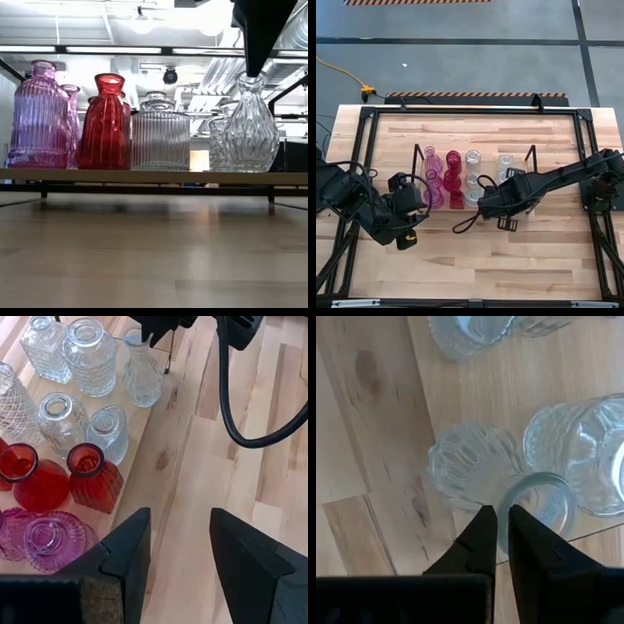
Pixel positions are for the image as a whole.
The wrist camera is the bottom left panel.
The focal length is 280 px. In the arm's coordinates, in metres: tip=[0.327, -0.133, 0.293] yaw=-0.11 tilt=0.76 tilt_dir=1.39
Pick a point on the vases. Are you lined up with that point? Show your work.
Vases: pixel (46, 478)
Going straight down, the gripper lands at: (154, 571)
Gap right in the picture: about -0.130 m
Gap up in the picture: about 0.094 m
Picture right, in the arm's axes = (cos(yaw), sin(yaw)) = (cos(-0.11), sin(-0.11)) = (0.994, -0.110)
Picture up, in the arm's axes = (-sin(yaw), cos(yaw)) = (0.110, 0.994)
Move = gap right * picture right + gap up * picture up = -0.130 * (0.994, -0.110) + 0.094 * (0.110, 0.994) = (-0.119, 0.108) m
Target = tip + move = (0.327, -0.133) + (-0.119, 0.108) = (0.208, -0.025) m
Distance to move = sqrt((-0.119)^2 + 0.108^2) = 0.161 m
Lined up (within 0.02 m)? 0.161 >= 0.02, so no
